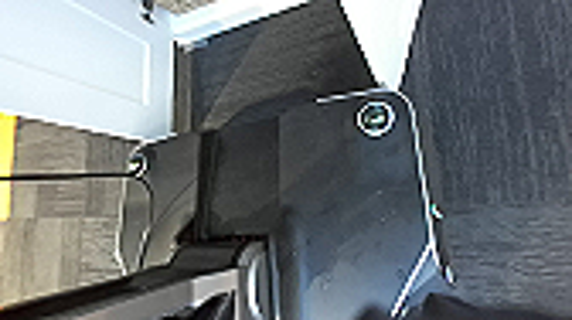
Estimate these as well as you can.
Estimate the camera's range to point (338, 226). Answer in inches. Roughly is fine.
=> 19in
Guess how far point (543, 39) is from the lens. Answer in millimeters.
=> 621mm
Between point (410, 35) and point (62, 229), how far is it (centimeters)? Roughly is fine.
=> 147cm
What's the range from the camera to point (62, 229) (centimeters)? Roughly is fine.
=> 126cm
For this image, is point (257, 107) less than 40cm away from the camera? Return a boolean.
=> false
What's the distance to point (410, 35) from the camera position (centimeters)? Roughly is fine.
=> 71cm
